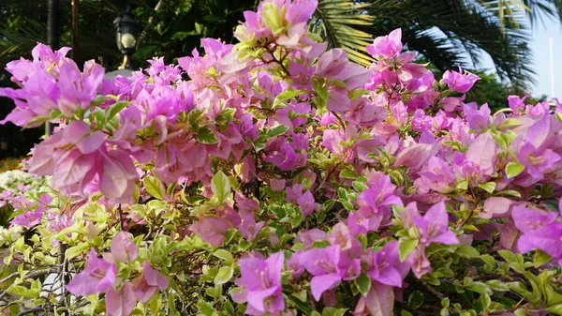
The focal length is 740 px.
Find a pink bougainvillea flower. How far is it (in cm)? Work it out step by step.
Pixel: (323, 269)
Edges: (318, 300), (324, 248)
Apparent size = sqrt((324 - 318)^2 + (300 - 248)^2) = 52 px
True size: about 4.4 cm
Depth = focal length * true size / apparent size = 740 * 4.4 / 52 = 62.6 cm
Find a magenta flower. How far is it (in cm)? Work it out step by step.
Pixel: (539, 231)
Edges: (513, 207), (561, 252)
Apparent size = sqrt((561 - 513)^2 + (252 - 207)^2) = 66 px
True size: about 5.5 cm
Depth = focal length * true size / apparent size = 740 * 5.5 / 66 = 61.7 cm
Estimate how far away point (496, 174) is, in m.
0.69
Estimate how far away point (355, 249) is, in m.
0.64
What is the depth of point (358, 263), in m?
0.63
